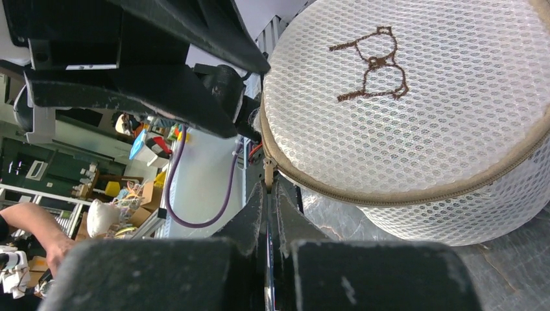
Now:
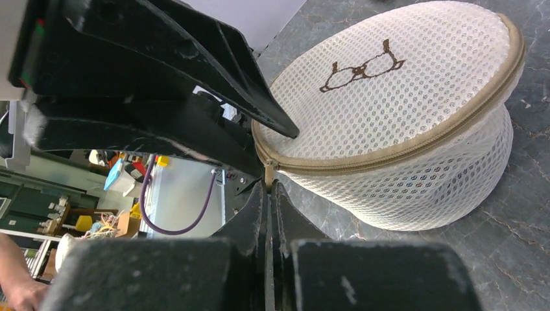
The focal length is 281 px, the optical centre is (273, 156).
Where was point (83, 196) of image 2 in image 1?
[111, 163]
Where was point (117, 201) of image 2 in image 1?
[142, 169]
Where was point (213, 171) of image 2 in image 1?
[234, 153]
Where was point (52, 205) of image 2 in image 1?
[83, 171]
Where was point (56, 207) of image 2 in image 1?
[87, 172]
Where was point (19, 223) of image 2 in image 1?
[55, 185]
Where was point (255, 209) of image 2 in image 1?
on the gripper
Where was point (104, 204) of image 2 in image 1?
[130, 171]
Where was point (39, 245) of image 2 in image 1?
[73, 207]
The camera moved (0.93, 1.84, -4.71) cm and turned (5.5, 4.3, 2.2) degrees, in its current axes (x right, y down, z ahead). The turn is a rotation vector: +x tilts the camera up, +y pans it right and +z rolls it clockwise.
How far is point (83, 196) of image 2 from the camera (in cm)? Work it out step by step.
Match in image 1: (111, 163)
Lens distortion: small
Without the rotation = (111, 163) rotated by (-5.5, -4.3, -2.2) degrees = (81, 198)
Shift in x = 81 - 83 = -2 px, too small to triangulate
Depth by eye: about 466.7 cm
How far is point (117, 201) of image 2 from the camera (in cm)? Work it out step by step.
Match in image 1: (142, 169)
Lens distortion: small
Without the rotation = (142, 169) rotated by (-5.5, -4.3, -2.2) degrees = (115, 203)
Shift in x = 115 - 117 = -2 px, too small to triangulate
Depth by eye: about 437.5 cm
